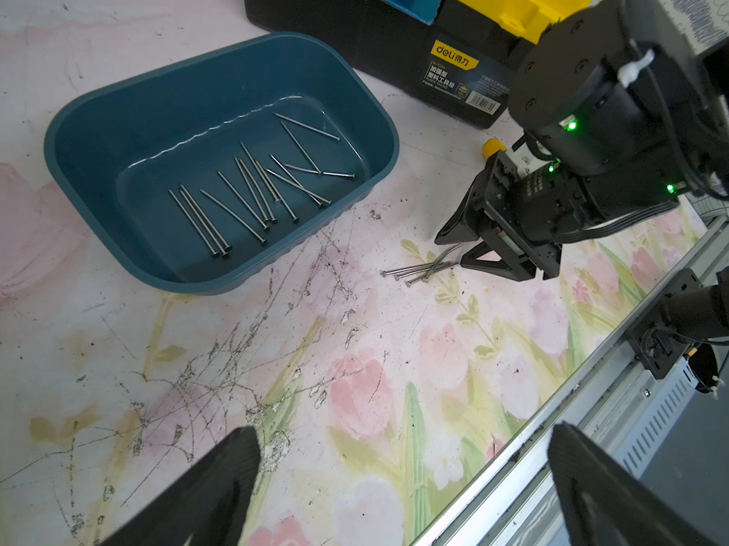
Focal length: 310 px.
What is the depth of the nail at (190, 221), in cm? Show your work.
Actual size ≈ 7.1 cm
Edges: (168, 191), (217, 256)
Size in the image = √((217 - 168)² + (256 - 191)²) = 81 px
Depth = focal length · actual size / size in the image = 310 · 7.1 / 81 = 27.2 cm
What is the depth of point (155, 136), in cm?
27.3
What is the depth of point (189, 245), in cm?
27.2
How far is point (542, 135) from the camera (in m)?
0.166
